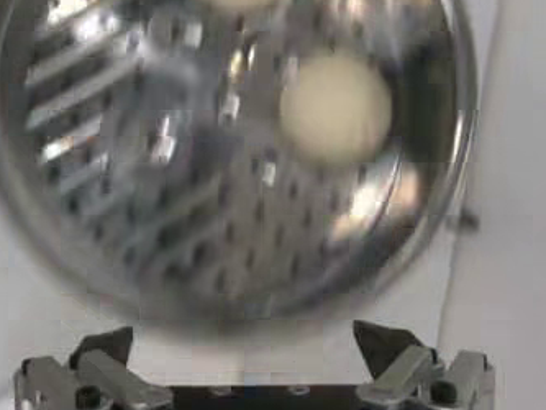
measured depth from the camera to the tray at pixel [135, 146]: 34 cm.
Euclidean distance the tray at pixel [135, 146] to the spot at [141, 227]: 5 cm.
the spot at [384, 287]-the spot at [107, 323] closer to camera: The spot at [384, 287].
